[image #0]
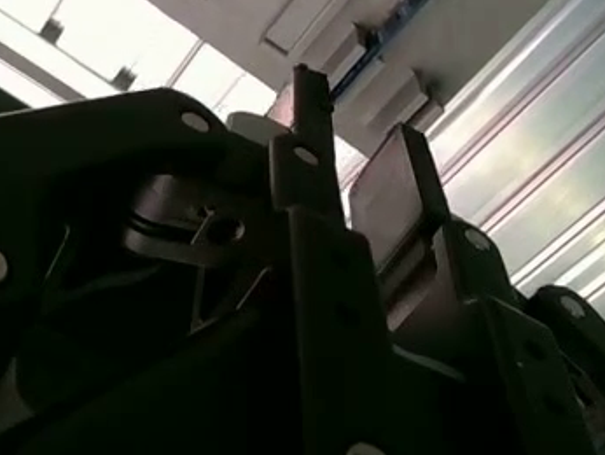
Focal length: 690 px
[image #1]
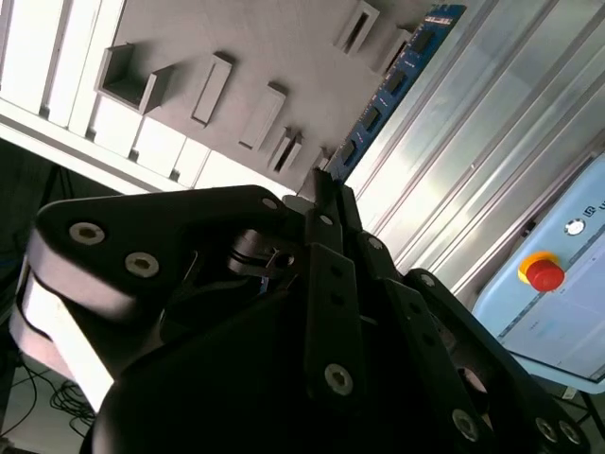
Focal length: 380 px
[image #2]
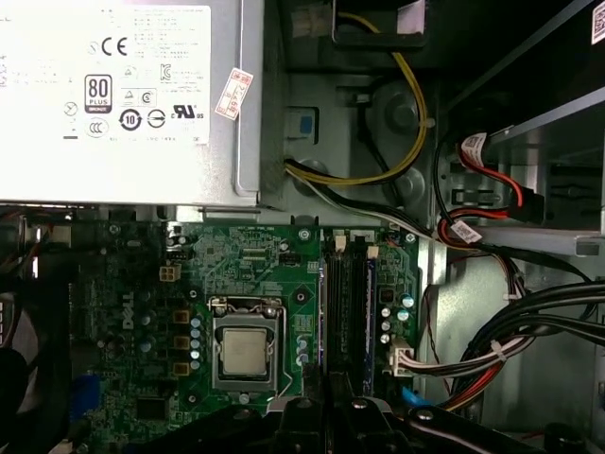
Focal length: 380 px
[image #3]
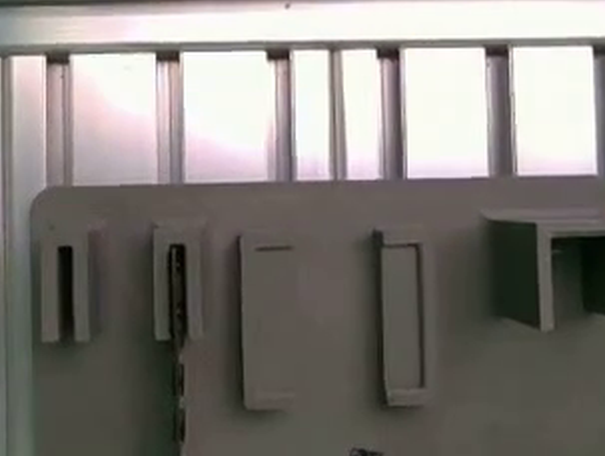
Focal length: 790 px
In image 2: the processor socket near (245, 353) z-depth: 25.6 cm
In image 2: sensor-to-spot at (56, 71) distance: 11.6 cm
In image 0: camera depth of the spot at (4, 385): 7.4 cm
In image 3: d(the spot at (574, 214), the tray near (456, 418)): 8.3 cm
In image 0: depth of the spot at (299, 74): 14.4 cm
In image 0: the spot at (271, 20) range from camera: 30.6 cm
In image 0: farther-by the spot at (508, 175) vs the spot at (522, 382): 27.0 cm
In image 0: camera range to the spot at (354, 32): 30.4 cm
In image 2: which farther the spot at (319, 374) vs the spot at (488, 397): the spot at (488, 397)
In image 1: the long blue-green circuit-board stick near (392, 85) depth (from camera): 15.9 cm
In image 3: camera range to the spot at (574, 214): 29.1 cm
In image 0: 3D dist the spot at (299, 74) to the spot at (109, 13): 20.3 cm
